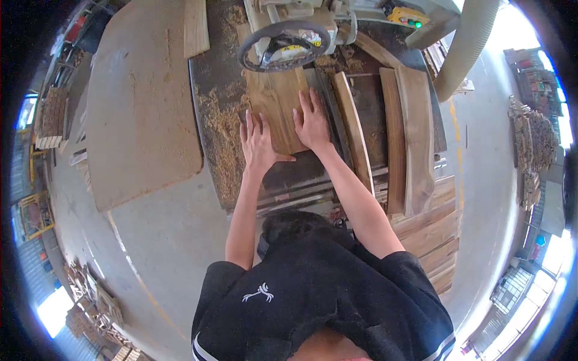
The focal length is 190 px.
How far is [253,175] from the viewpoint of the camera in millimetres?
459

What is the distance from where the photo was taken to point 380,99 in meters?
0.524

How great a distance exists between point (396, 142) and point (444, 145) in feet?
1.026

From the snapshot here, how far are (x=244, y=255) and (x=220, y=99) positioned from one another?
45.6 cm

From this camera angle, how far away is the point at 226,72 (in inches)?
18.67

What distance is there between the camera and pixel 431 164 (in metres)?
0.517

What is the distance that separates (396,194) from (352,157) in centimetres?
21.2

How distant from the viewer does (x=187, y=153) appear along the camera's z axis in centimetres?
53.2

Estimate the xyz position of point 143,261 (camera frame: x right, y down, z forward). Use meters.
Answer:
(-2.046, 0.970, 1.716)

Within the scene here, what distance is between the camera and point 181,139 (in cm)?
52.5

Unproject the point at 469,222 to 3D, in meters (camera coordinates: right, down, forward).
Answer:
(2.352, 0.447, 1.593)

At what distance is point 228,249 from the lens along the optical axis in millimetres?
416

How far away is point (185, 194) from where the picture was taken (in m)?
1.684

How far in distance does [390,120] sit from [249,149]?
17.54 inches

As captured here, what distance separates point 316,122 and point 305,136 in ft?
0.161

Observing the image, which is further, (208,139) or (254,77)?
(208,139)

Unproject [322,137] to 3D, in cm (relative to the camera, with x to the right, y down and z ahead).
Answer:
(7.5, -13.9, 47.2)

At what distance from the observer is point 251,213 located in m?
0.453

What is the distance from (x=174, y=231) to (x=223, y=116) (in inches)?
68.67
